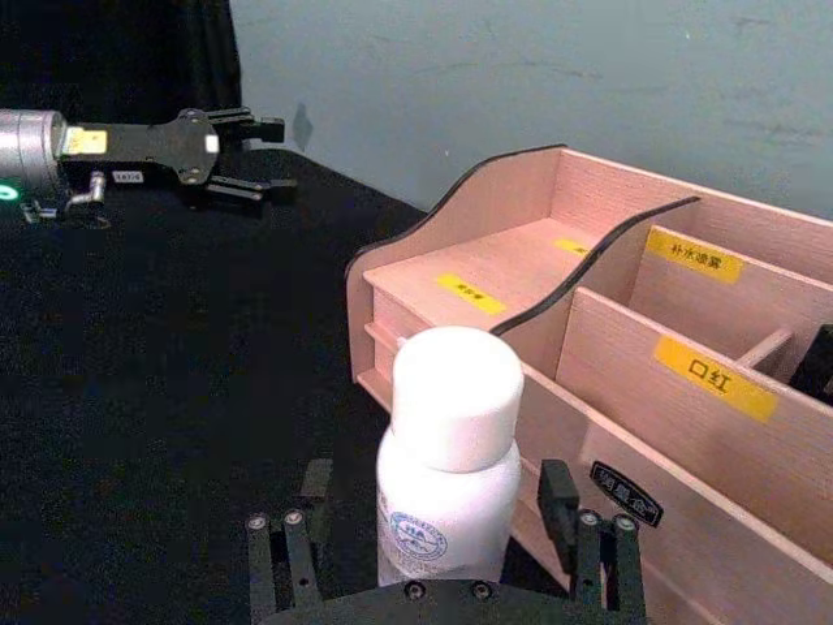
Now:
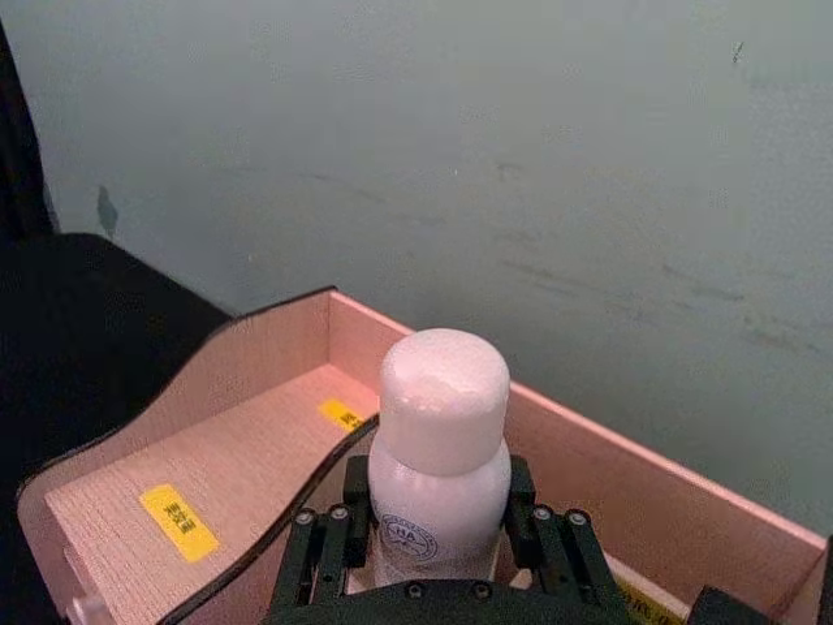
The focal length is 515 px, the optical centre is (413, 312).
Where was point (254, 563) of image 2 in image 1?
[554, 305]
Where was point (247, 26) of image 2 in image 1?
out of view
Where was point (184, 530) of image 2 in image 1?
[476, 298]
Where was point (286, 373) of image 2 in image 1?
[519, 217]
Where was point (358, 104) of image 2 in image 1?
out of view
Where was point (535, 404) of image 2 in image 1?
[782, 215]
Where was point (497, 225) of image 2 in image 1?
[727, 85]
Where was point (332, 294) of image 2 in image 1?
[563, 150]
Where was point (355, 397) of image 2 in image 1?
[581, 239]
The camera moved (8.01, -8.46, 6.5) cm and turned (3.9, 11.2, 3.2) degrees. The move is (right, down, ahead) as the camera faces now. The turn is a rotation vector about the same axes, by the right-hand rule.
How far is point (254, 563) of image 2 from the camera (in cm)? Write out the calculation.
In image 1: (554, 305)
Lens distortion: small
With the camera's turn undone = (554, 305) rotated by (-3.9, -11.2, -3.2) degrees = (450, 335)
Parallax in y = 335 - 563 = -228 px
Pixels from centre = 335 - 312 = 23 px
Depth = (focal length * move down - pixels from centre * move ahead) / parallax = (515 * (-8.46) - 23 * 6.5) / (-228) = (-4356.9 - 149.5) / (-228) = -4506.4 / (-228) = 19.8 cm
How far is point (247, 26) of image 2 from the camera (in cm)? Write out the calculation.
In image 1: out of view, so can't triangulate
Depth by eye ≈ 41.0 cm
